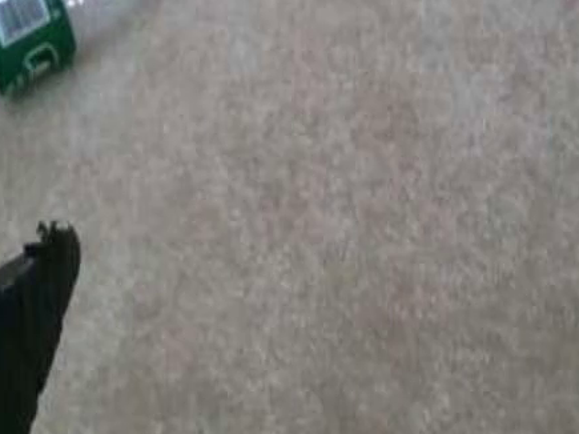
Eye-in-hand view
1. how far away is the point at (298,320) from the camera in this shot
Approximately 332 millimeters.
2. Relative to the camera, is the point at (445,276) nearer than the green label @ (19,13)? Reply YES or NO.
YES.
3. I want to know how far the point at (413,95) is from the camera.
Approximately 389 millimeters.
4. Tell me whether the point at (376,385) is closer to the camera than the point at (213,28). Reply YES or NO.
YES.
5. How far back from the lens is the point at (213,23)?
Approximately 447 millimeters.
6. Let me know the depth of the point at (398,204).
Approximately 355 millimeters.
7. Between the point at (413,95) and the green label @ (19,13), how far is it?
Approximately 241 millimeters.
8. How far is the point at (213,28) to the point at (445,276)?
Approximately 209 millimeters.
